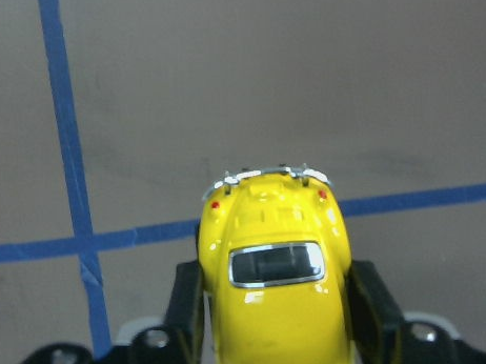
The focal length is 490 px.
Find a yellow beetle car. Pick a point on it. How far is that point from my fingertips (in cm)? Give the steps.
Where the fingertips would meet: pixel (274, 288), depth ≈ 16.0 cm
Yellow beetle car: pixel (272, 241), depth ≈ 13.6 cm
Forward = object depth - fingertip depth = 13.6 - 16.0 = -2.4 cm
Right of the fingertips ≈ -0.2 cm
Down from the fingertips ≈ -2.2 cm
Total distance = sqrt(forward^2 + right^2 + down^2) = sqrt((-2.4)^2 + (-0.2)^2 + (-2.2)^2) = 3.3 cm
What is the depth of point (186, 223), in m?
0.262
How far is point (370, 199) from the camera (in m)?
0.266
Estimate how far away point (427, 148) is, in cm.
26.5
